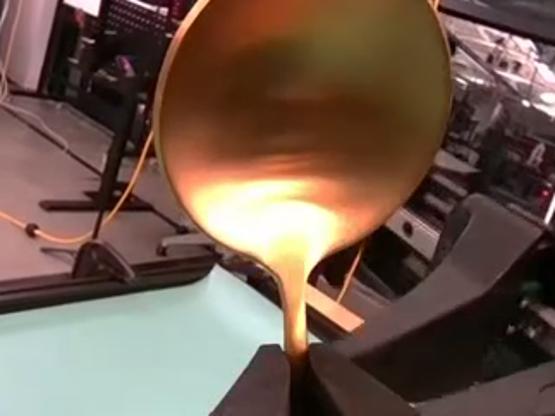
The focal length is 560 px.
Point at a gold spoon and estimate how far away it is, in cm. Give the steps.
Position in the image: (301, 98)
Edge pixels: (164, 65), (398, 206)
Size in the image = sqrt((398 - 164)^2 + (206 - 65)^2) = 273 px
Actual size: about 5.3 cm
Distance = focal length * actual size / size in the image = 560 * 5.3 / 273 = 10.9 cm
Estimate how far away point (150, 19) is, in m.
2.303
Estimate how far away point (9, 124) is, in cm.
393.2
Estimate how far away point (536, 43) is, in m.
3.340
